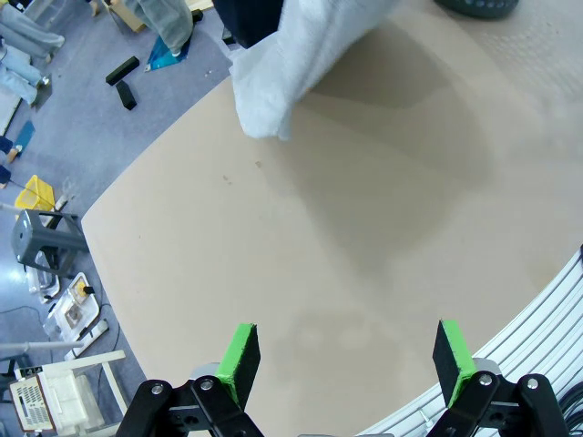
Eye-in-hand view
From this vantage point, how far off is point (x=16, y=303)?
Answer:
roughly 185 centimetres
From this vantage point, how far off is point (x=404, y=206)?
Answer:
roughly 42 centimetres
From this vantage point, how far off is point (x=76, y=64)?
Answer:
roughly 220 centimetres
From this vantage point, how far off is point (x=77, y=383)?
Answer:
roughly 126 centimetres
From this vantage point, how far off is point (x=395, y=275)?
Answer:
roughly 40 centimetres
